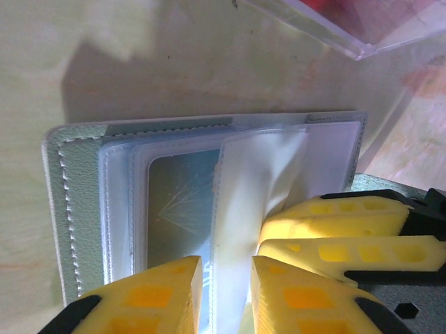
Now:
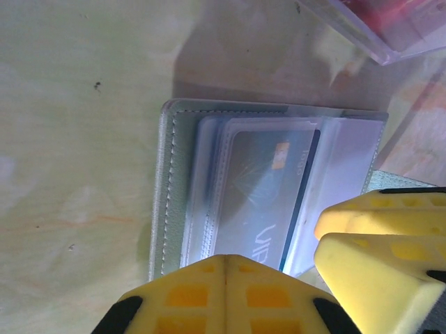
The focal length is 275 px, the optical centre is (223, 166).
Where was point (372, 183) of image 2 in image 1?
[356, 187]
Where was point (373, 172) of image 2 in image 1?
[357, 176]
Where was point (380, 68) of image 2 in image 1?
[356, 63]
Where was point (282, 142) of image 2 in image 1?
[223, 162]
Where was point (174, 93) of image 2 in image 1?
[67, 116]
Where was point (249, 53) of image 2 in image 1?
[170, 60]
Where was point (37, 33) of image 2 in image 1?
out of view
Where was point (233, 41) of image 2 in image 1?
[146, 48]
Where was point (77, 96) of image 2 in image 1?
out of view
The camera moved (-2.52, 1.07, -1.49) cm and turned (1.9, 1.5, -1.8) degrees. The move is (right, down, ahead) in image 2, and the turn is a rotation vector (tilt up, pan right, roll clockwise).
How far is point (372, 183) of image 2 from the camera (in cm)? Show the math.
In image 1: (356, 187)
Lens distortion: small
With the camera's turn undone = (356, 187) rotated by (-1.9, -1.5, 1.8) degrees = (347, 200)
Disparity in x = 347 - 372 = -25 px
Pixels from centre = 347 - 223 = 124 px
Depth = (focal length × move right - pixels from centre × move ahead) / disparity = (275 × (-2.52) - 124 × (-1.49)) / (-25) = (-693 - (-184.76)) / (-25) = -508.24 / (-25) = 20.3 cm
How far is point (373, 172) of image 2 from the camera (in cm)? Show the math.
In image 1: (357, 176)
Lens distortion: small
With the camera's turn undone = (357, 176) rotated by (-1.9, -1.5, 1.8) degrees = (348, 189)
Disparity in x = 348 - 373 = -25 px
Pixels from centre = 348 - 223 = 125 px
Depth = (focal length × move right - pixels from centre × move ahead) / disparity = (275 × (-2.52) - 125 × (-1.49)) / (-25) = (-693 - (-186.25)) / (-25) = -506.75 / (-25) = 20.3 cm
